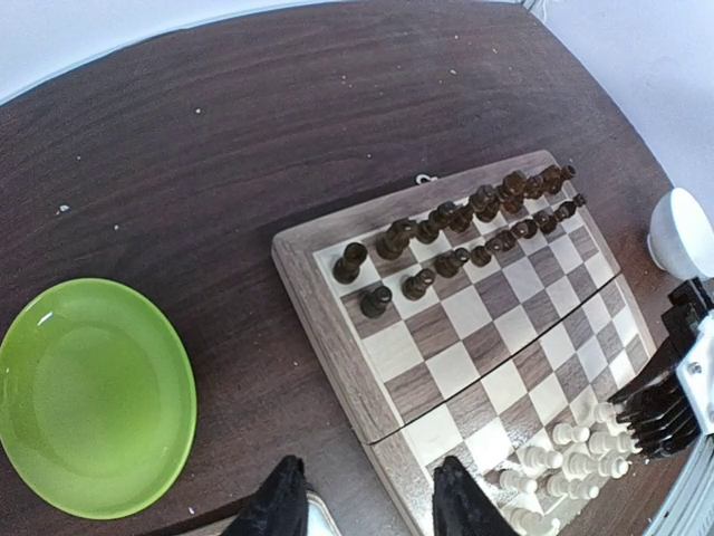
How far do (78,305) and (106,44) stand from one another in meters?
0.297

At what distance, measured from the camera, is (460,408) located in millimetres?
226

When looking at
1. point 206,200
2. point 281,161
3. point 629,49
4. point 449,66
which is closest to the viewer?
point 206,200

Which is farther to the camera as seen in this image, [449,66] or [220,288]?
[449,66]

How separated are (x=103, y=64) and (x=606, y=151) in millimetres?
613

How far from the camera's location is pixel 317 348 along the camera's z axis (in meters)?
0.227

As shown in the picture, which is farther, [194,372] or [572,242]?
[572,242]

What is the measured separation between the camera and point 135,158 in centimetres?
25.2

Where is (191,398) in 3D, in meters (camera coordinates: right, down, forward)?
(-0.102, 0.069, 0.194)

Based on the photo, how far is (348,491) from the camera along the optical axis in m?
0.215

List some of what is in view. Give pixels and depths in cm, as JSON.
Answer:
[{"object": "square wooden board", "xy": [299, 268], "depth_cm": 23.1}, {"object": "dark counter", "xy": [223, 145], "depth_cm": 27.5}, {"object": "tiny dark brown-black chessmen", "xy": [483, 201], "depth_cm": 23.7}]

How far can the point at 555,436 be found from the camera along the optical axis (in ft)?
0.769

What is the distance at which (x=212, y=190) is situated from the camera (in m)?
0.260

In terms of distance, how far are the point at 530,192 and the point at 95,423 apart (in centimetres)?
34.8

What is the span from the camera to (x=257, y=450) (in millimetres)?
210

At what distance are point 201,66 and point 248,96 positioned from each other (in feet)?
0.221

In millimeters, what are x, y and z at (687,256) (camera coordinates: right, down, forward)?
(347, -24, 305)

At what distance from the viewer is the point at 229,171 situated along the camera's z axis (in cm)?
26.9
